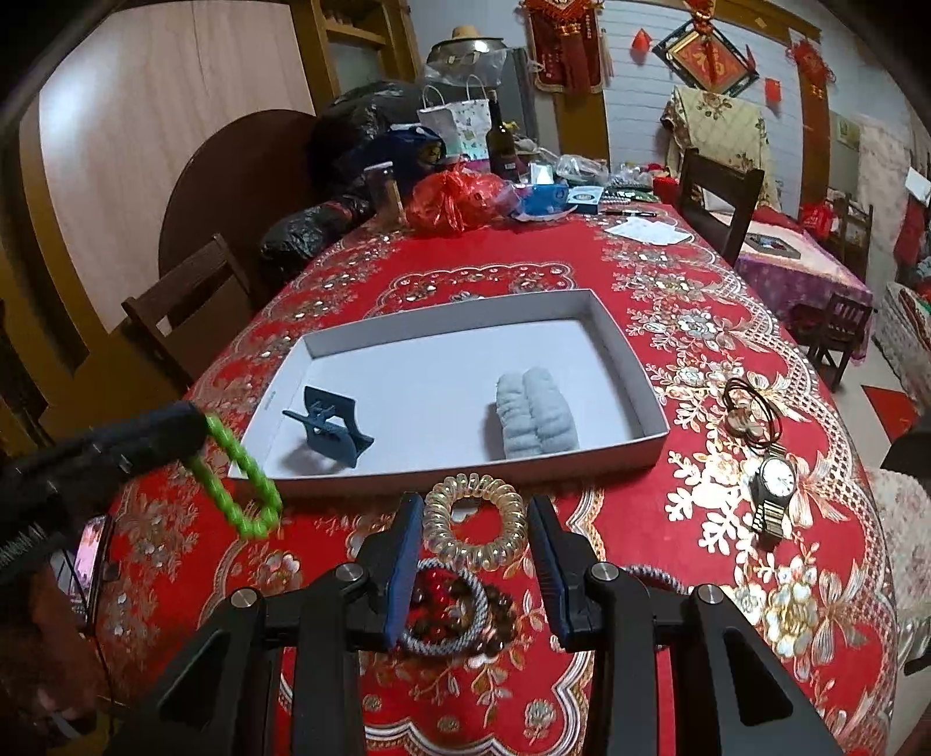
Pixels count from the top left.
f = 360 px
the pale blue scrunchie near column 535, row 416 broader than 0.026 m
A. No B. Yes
B
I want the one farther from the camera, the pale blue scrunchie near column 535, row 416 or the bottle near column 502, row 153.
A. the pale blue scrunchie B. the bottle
B
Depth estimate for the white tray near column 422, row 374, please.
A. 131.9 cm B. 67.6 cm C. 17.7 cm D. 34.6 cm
D
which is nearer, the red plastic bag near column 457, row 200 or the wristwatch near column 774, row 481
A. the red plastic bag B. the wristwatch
B
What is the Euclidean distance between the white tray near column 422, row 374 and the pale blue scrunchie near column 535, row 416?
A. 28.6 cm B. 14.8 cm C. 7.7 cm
B
